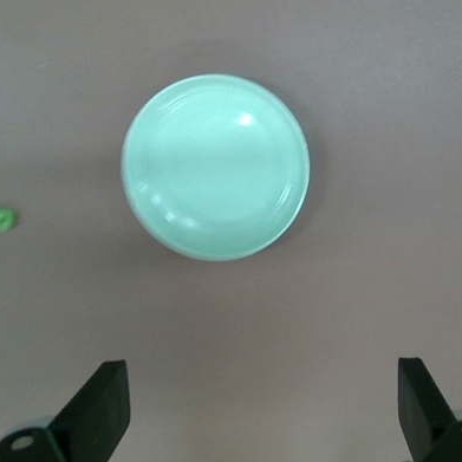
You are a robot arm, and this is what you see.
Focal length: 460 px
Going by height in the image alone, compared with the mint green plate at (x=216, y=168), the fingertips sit lower.
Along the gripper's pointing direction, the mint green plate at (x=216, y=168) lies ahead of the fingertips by 14 in.
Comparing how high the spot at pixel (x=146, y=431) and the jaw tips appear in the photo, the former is lower.
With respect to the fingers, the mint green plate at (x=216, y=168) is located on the left.
